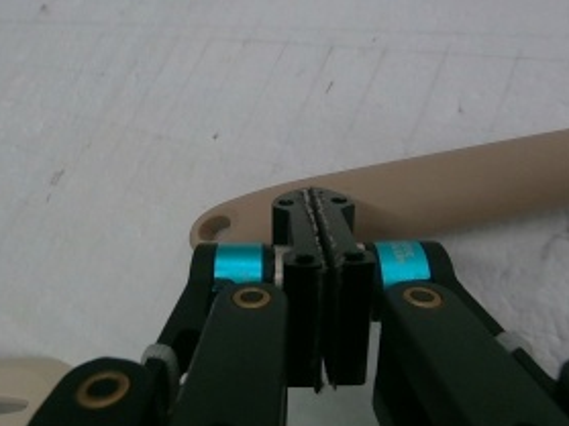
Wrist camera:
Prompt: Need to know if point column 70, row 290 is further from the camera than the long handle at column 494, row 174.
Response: Yes

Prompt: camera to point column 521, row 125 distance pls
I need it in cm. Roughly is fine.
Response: 12 cm

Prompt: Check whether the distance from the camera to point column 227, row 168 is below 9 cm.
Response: No

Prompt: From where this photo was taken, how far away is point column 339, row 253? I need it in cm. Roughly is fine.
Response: 8 cm

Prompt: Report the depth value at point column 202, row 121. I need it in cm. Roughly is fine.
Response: 17 cm

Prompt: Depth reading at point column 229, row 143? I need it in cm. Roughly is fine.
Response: 16 cm

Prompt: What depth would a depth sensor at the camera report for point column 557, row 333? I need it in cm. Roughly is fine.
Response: 10 cm

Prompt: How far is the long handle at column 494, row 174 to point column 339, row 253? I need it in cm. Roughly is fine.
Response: 5 cm

